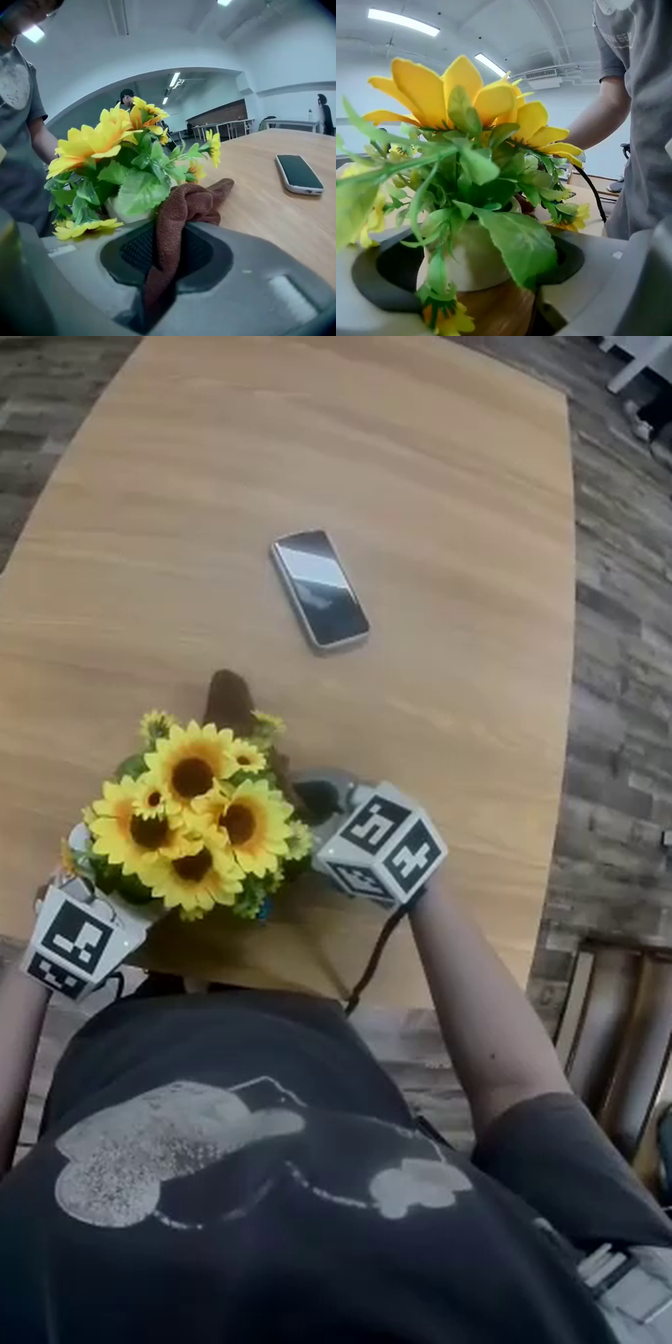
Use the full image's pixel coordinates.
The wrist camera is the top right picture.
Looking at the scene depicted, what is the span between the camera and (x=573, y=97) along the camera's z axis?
3.225m

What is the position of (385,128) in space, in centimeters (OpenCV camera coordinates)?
(-266.8, -96.4, 176.2)

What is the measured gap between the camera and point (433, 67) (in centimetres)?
222.3

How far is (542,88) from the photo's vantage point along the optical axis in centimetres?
339.8

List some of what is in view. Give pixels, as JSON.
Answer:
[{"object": "big leaf", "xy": [516, 244]}, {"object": "pale pot", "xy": [470, 255]}]

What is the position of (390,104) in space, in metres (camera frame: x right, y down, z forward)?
(-2.495, -1.526, 1.676)

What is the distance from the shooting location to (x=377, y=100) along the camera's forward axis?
54.77 inches

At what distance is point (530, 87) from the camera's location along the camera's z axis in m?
3.820

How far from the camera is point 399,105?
185.0 centimetres

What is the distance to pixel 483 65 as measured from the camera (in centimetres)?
280.1

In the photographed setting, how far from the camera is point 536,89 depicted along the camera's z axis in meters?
3.535
